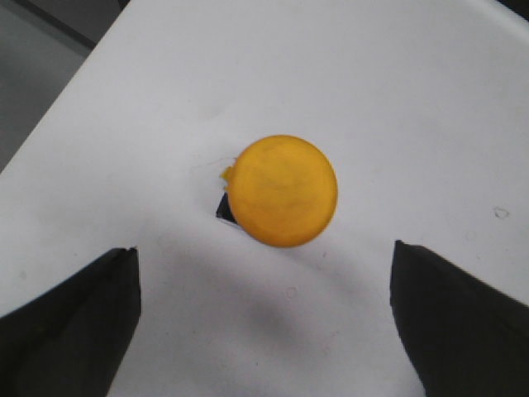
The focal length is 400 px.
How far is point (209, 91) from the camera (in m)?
0.219
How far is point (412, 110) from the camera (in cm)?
23.6
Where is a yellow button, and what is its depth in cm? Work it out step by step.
Pixel: (283, 189)
Edge pixels: (235, 161), (330, 220)
Size in pixels = sqrt((330 - 235)^2 + (220 - 161)^2) = 112 px
Real size: about 3.9 cm
Depth = focal length * real size / size in pixels = 400 * 3.9 / 112 = 13.9 cm
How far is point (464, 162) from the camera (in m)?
0.235
